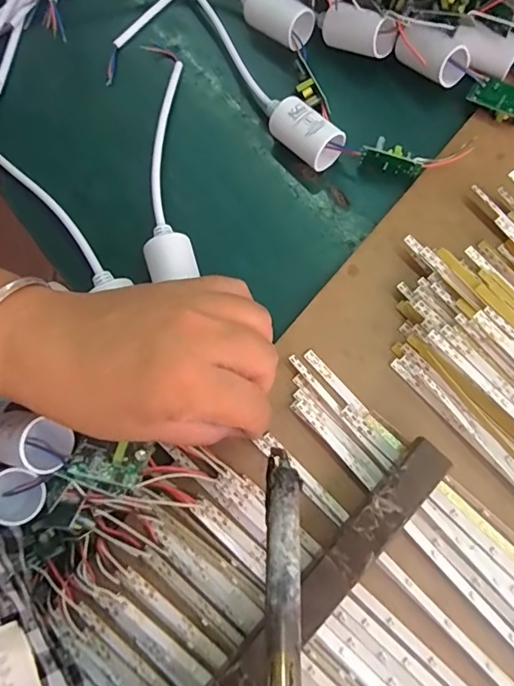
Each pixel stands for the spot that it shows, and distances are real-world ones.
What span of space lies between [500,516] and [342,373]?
0.359ft

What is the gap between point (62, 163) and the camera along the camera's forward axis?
0.332 meters

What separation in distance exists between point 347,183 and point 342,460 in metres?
0.172

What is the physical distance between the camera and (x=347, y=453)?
26.8 cm

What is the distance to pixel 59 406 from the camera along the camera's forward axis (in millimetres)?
217

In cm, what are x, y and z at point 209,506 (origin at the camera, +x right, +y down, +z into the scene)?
(-2.4, 8.4, 26.8)

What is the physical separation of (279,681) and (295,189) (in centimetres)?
25.1

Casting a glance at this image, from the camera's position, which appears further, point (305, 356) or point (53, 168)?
point (53, 168)

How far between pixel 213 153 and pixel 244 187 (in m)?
0.034

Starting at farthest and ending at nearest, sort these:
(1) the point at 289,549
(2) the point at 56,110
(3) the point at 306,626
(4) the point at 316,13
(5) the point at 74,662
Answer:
1. (2) the point at 56,110
2. (4) the point at 316,13
3. (5) the point at 74,662
4. (3) the point at 306,626
5. (1) the point at 289,549

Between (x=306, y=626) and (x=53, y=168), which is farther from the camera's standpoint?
(x=53, y=168)

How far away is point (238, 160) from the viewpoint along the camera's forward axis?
31.1 centimetres

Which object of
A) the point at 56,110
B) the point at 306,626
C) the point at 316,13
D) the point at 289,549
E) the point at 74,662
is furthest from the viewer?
the point at 56,110

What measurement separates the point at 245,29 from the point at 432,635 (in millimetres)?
397

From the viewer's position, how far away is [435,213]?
29.2cm

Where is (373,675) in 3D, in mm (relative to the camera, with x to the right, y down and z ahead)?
(58, 160, 252)

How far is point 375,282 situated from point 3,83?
300mm

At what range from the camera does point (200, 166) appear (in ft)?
1.033

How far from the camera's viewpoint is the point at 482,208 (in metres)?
0.278

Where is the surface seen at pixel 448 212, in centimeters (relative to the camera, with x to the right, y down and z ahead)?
(12.1, -8.3, 29.1)

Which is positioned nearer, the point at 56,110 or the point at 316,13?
the point at 316,13

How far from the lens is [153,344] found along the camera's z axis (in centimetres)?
20.8

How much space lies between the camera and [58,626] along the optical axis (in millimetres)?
275
